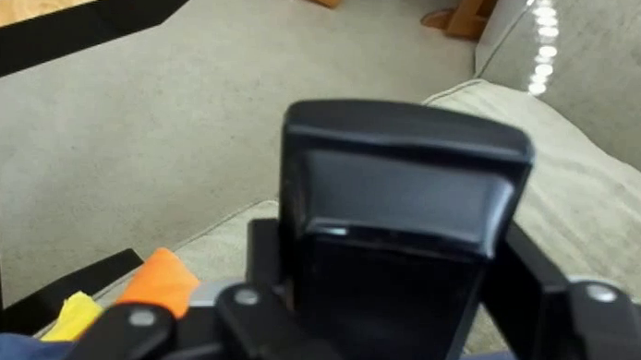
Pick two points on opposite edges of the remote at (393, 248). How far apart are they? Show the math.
True size ≈ 4.5 cm
Opposite edges: (280, 226), (489, 268)
Size in pixels = sqrt((489 - 280)^2 + (268 - 226)^2) = 213 px
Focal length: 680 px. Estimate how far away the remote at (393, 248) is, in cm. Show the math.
Depth = focal length * true size / size in pixels = 680 * 4.5 / 213 = 14.4 cm
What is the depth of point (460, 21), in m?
2.109
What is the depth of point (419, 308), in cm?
15.0
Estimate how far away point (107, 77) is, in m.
1.599
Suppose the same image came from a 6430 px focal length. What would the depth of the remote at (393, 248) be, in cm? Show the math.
Depth = focal length * true size / size in pixels = 6430 * 4.5 / 213 = 135.8 cm
